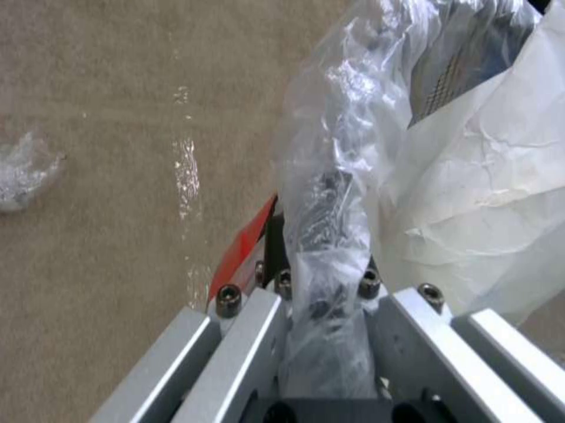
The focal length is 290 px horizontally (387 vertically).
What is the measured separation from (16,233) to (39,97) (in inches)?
6.86

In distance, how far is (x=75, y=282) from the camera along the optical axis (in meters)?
0.393

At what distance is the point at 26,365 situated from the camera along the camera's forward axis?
1.138 ft

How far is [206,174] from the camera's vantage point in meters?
0.538

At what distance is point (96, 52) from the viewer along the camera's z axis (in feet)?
1.711

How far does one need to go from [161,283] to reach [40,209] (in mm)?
182

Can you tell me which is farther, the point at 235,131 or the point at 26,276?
the point at 235,131

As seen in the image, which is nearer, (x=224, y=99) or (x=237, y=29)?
(x=224, y=99)

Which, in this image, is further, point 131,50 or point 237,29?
point 237,29

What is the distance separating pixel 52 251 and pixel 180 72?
339mm

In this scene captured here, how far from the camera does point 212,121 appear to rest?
583 millimetres

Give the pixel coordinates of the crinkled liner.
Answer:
(329, 235)

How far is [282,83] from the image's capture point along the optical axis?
0.727m

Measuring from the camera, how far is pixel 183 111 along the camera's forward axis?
1.833 ft

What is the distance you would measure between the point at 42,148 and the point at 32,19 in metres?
0.221

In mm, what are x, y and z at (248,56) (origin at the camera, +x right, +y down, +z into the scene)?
(-81, -281, 693)

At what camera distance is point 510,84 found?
0.167m

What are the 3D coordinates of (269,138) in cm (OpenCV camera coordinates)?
(-2.8, -12.2, 64.3)
